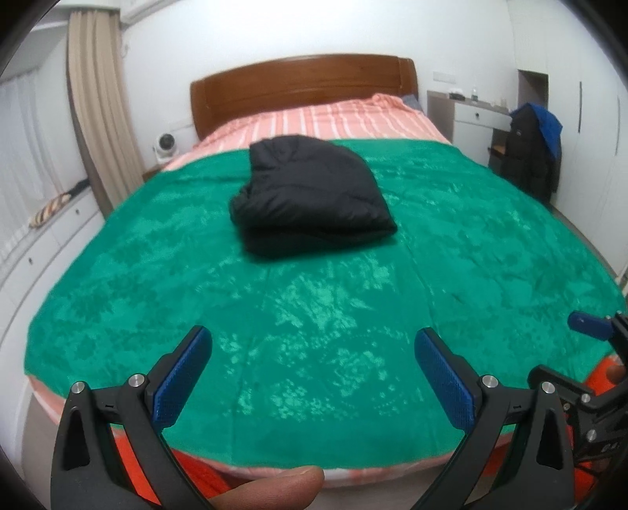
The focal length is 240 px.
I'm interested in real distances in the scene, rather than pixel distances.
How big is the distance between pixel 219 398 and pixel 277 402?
0.228ft

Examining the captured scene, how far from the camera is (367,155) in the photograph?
2.802 ft

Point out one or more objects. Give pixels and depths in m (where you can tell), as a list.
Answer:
- headboard (302,88): 1.456 m
- black puffer jacket (310,196): 0.360 m
- dark coat (530,157)
- green bedspread (314,314): 0.311 m

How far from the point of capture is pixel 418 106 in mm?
1400

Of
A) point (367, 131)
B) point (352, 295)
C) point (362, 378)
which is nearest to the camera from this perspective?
point (362, 378)

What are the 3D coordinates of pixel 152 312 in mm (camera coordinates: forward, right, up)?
(329, -267, -88)

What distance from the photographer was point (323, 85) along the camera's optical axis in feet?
4.719

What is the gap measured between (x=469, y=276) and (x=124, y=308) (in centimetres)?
60.6

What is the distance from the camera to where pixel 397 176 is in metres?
0.634

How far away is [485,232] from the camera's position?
0.400 meters

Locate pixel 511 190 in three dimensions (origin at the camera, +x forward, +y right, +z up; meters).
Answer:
(0.514, 0.611, 0.214)

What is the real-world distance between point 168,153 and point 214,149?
928 mm

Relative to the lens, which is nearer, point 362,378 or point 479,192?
point 362,378

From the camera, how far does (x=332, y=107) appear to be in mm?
1420

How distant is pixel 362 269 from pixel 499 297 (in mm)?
230

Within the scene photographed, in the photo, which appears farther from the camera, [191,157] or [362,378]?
[191,157]

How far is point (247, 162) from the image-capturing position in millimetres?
871

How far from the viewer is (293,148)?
1.503ft
